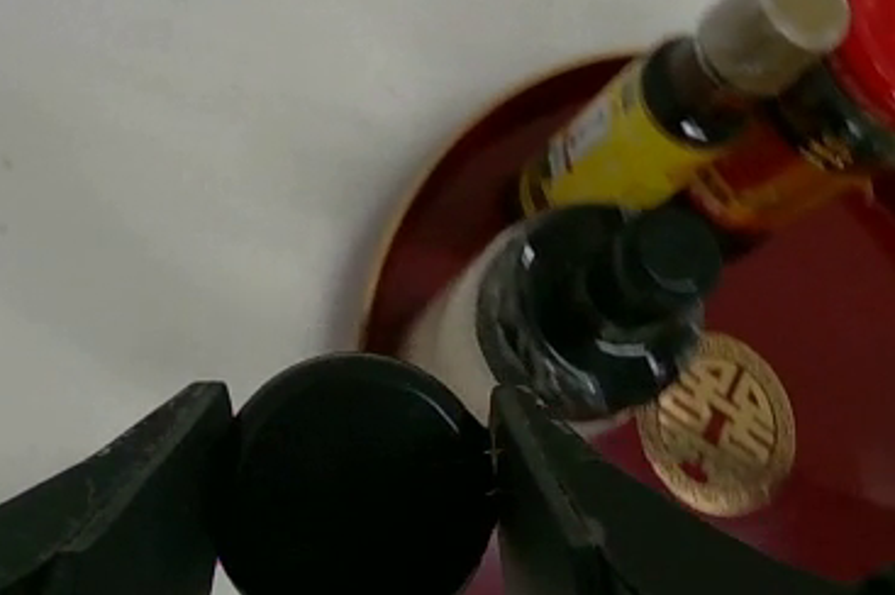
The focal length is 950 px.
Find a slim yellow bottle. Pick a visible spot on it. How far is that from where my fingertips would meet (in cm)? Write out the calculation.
Where the fingertips would meet: pixel (358, 407), depth ≈ 14.9 cm
Slim yellow bottle: pixel (681, 103), depth ≈ 27.1 cm
Ahead = object depth − fingertip depth = 27.1 − 14.9 = 12.2 cm
Right of the fingertips ≈ 8.8 cm
Down from the fingertips ≈ -7.3 cm
Distance = √(ahead² + right² + down²) = √(12.2² + 8.8² + (-7.3)²) = 16.7 cm
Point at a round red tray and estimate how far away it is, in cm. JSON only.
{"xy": [881, 310], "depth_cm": 40.6}
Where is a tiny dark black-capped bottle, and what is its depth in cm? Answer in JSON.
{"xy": [579, 310], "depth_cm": 23.5}
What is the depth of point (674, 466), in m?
0.360
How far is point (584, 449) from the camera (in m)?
0.112
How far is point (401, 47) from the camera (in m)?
0.383
